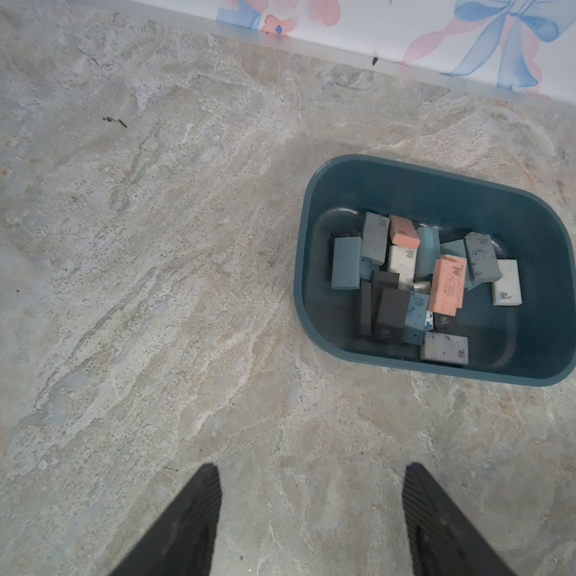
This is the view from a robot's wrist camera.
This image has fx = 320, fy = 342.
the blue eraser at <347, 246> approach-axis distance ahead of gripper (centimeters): 22
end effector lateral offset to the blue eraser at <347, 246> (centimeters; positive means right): +3
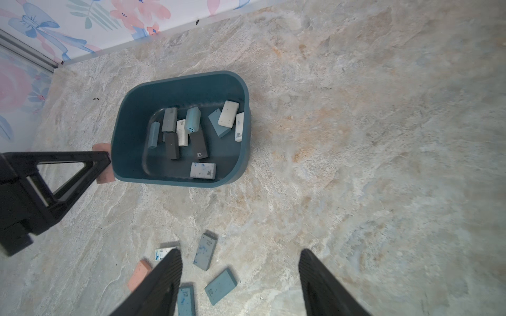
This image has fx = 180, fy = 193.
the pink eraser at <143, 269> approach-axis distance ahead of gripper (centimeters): 13
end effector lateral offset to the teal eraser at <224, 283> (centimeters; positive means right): -3
